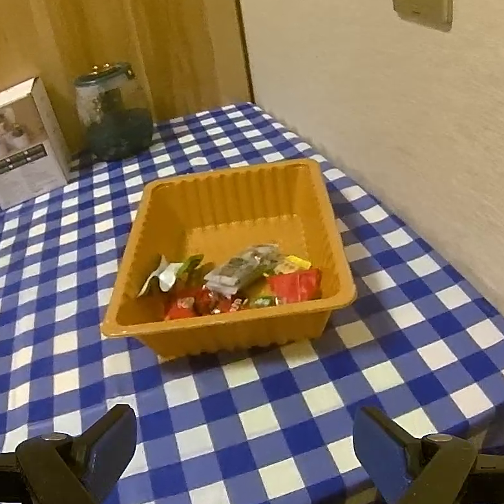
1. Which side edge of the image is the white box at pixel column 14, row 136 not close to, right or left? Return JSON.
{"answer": "right"}
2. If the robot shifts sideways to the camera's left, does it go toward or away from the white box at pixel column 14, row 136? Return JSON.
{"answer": "toward"}
